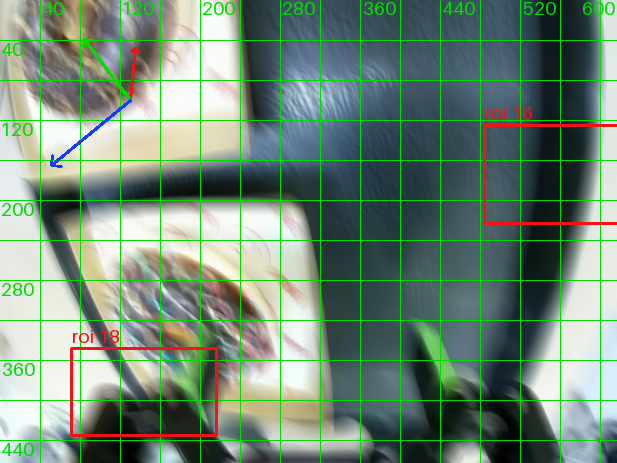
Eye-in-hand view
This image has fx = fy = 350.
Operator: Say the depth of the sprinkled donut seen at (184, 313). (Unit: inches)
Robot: about 6.2 in
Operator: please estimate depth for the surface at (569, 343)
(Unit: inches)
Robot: about 7.8 in
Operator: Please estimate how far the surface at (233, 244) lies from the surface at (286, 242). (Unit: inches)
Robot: about 1.0 in
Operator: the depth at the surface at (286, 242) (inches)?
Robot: about 5.8 in
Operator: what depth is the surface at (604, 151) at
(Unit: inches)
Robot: about 5.3 in
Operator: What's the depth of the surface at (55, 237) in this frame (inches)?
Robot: about 6.7 in
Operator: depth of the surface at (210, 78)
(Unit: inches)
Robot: about 5.3 in
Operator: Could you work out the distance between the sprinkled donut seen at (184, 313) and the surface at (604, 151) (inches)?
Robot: about 9.1 in
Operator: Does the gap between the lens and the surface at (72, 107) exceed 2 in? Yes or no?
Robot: yes
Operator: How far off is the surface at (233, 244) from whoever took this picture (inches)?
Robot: about 6.0 in
